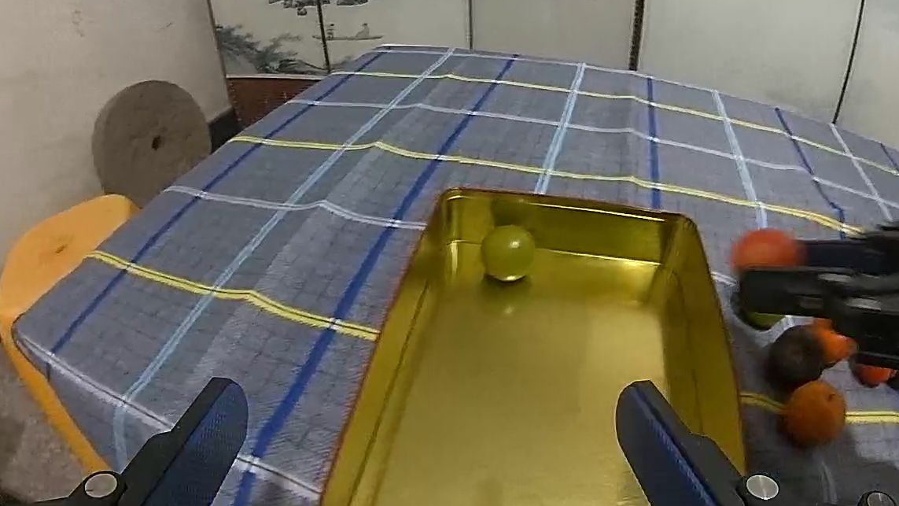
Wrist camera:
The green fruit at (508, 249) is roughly 3.4 cm across.
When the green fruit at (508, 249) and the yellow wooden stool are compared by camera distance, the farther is the yellow wooden stool.
